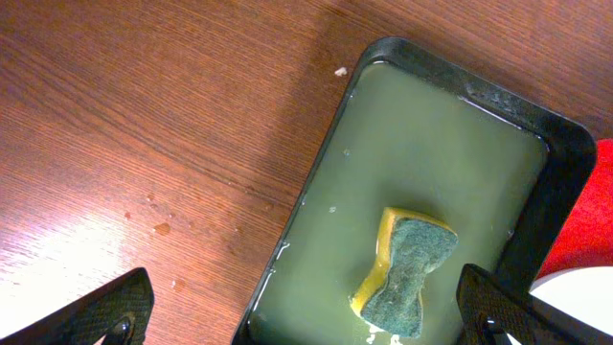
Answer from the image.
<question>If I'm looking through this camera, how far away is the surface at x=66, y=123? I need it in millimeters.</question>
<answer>approximately 254mm</answer>
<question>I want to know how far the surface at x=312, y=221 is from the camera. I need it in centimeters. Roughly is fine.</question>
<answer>approximately 26cm</answer>
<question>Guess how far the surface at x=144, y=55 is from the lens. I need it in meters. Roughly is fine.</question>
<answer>approximately 0.25m</answer>
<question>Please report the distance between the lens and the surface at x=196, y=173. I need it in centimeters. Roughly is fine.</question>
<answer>approximately 26cm</answer>
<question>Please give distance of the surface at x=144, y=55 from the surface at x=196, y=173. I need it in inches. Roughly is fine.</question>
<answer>approximately 4in</answer>
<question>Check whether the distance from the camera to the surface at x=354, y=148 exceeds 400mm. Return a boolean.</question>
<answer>false</answer>
